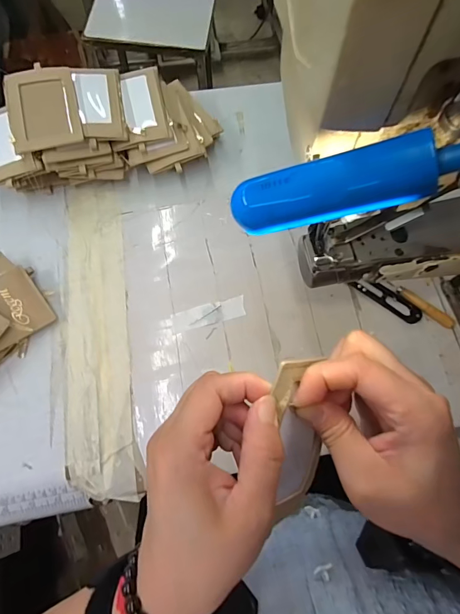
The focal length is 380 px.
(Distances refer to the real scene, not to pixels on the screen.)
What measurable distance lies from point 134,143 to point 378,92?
0.380m

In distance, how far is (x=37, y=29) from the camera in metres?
1.313

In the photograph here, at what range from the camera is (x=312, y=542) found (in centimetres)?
32.8

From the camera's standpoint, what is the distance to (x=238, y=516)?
182 millimetres

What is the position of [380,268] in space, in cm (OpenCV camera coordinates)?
(12.3, -3.1, 31.1)

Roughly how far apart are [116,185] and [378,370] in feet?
1.375

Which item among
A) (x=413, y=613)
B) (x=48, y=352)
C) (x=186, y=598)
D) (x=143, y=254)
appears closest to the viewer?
(x=186, y=598)

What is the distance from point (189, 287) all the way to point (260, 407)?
0.865 ft

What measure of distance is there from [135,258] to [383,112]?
364mm

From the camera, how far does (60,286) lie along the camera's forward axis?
0.442 meters

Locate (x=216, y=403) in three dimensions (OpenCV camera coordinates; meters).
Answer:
(-0.007, 0.051, 0.199)

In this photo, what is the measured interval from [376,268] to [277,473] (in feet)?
0.631

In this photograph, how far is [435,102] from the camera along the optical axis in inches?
5.50

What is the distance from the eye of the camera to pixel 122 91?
46.8 cm

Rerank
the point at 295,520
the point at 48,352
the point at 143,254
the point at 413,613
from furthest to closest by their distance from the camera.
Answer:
the point at 143,254
the point at 48,352
the point at 295,520
the point at 413,613

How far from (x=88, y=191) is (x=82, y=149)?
6.9 centimetres

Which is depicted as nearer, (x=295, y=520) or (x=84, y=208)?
(x=295, y=520)

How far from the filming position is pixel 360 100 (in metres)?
0.129

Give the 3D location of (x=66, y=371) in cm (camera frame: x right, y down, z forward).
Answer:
(-17.5, 7.0, 40.8)

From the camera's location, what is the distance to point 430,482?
0.189 m

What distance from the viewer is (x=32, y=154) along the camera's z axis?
0.430m

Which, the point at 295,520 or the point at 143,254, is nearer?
the point at 295,520

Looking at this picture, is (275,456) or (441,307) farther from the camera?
(441,307)
